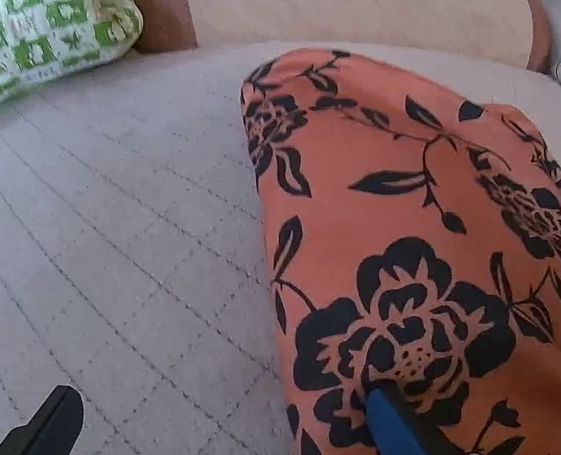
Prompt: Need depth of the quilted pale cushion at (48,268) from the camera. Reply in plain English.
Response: 18.6 cm, roughly.

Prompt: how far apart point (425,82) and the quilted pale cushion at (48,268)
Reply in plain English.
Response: approx 27.6 cm

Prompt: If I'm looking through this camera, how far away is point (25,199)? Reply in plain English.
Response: 23.0 cm or so.

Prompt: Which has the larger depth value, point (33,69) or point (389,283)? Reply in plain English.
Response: Point (33,69) is further away.

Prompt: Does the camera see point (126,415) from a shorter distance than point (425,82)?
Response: Yes.

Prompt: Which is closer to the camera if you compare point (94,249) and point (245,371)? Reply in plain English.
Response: Pretty sure it's point (245,371).

